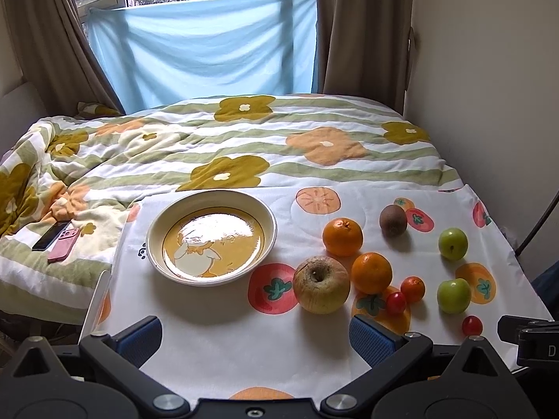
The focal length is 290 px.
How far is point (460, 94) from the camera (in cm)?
88.5
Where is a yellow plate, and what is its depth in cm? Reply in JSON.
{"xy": [211, 243], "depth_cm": 45.8}
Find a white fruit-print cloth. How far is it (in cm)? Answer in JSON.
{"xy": [221, 333], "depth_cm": 36.7}
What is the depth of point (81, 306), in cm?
66.6
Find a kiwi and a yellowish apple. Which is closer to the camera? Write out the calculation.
Kiwi: at (393, 221), depth ≈ 44.2 cm
Yellowish apple: at (321, 285), depth ≈ 34.1 cm
Depths: 34.1 < 44.2
Answer: yellowish apple
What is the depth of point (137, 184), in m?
0.917
